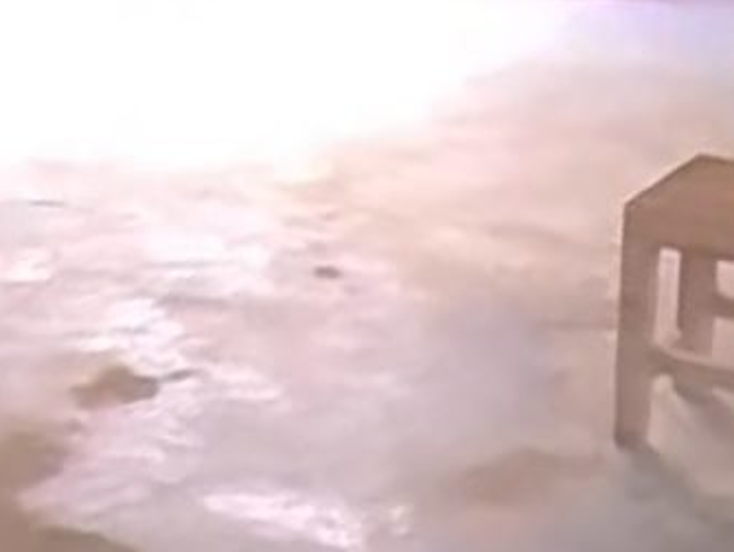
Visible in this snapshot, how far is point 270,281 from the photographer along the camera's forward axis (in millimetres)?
2346

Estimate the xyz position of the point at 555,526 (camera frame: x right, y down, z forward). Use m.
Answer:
(0.191, 0.255, 1.617)

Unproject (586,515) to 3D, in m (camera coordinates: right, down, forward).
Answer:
(0.223, 0.245, 1.628)

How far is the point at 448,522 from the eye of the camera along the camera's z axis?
1.641 m

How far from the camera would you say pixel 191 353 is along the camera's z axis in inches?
79.82

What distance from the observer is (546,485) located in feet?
5.543

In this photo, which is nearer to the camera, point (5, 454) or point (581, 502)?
point (581, 502)

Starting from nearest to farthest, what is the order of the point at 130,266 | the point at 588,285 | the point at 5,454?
the point at 5,454, the point at 588,285, the point at 130,266

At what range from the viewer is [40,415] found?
76.67 inches

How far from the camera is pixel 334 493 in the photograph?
1.686 m

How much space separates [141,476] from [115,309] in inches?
24.01

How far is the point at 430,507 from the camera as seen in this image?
5.456 feet

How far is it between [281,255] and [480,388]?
1.611ft

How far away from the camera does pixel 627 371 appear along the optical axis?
5.719 feet

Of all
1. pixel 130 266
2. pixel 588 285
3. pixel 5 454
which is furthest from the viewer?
pixel 130 266

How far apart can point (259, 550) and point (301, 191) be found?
1.004 m

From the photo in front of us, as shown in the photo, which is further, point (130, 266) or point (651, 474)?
point (130, 266)

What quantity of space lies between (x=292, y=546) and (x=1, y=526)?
12.67 inches

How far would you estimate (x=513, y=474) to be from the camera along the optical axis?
67.52 inches

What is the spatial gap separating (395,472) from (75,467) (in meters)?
0.373

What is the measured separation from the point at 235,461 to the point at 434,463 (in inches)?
9.29

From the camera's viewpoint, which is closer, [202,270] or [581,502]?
[581,502]

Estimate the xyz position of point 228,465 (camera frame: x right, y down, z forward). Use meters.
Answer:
(-0.158, 0.216, 1.803)
